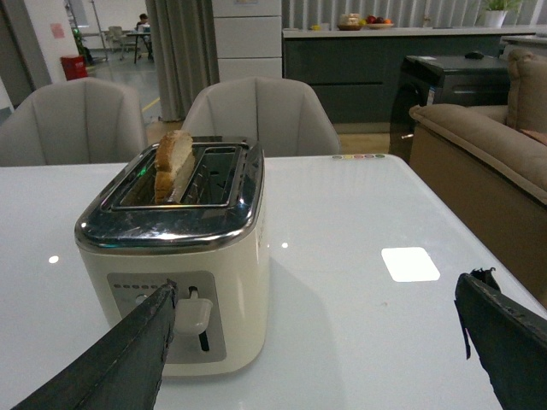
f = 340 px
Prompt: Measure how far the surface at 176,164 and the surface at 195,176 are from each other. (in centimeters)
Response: 3.5 centimeters

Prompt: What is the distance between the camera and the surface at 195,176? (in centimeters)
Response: 37.0 centimeters

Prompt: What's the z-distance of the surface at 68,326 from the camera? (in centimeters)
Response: 42.2 centimeters

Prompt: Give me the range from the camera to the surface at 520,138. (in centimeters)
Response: 112.4 centimeters

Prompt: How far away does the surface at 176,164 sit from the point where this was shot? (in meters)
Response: 0.338 meters

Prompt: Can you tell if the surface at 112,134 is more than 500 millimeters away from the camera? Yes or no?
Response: Yes

